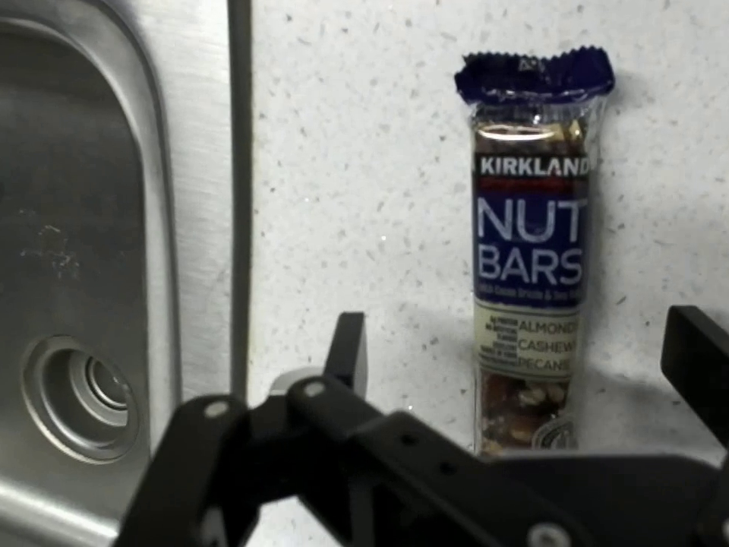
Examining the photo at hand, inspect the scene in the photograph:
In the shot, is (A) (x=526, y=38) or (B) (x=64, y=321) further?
(B) (x=64, y=321)

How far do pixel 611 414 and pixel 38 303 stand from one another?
1.367ft

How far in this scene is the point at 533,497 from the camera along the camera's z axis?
7.4 centimetres

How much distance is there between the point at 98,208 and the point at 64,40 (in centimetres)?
19.6

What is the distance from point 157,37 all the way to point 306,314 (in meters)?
0.106

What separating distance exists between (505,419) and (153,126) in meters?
0.155

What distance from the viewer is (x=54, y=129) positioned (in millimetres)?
384

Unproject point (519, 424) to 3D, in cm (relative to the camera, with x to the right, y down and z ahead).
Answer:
(4.8, 4.7, 17.0)

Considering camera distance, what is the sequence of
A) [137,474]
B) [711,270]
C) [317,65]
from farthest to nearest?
[137,474], [317,65], [711,270]

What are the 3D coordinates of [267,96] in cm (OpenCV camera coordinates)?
(-3.2, -5.9, 18.8)

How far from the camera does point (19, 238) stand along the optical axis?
425 millimetres

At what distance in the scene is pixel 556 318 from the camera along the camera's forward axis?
0.160m

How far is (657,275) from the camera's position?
6.38 inches

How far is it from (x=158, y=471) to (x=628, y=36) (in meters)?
0.154

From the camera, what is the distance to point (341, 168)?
0.187 meters

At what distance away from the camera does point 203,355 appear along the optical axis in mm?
221

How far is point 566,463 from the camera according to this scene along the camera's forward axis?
9.2cm

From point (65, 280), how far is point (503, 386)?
36.2cm

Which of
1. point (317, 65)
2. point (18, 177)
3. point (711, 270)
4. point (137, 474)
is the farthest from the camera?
point (137, 474)

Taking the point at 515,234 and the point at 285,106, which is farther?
the point at 285,106

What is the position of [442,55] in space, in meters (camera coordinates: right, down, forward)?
(0.024, -0.065, 0.166)

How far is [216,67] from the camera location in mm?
186

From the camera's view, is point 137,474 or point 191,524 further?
point 137,474
